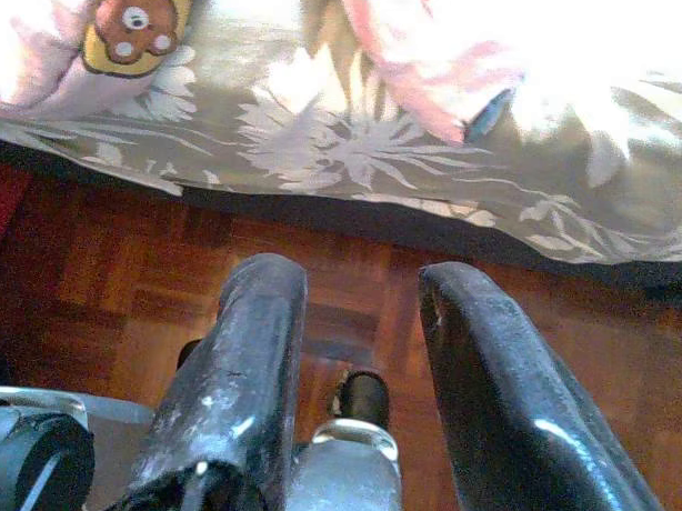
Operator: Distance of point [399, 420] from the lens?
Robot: About 0.684 m from the camera.
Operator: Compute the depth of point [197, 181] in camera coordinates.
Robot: Around 0.481 m.
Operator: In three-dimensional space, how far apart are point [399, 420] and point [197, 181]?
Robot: 0.461 m or so.
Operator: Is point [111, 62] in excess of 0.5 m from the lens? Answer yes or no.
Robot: No
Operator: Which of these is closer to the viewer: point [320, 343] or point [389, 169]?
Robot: The closer one is point [389, 169].
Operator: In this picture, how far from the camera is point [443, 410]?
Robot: It's roughly 0.085 m from the lens.
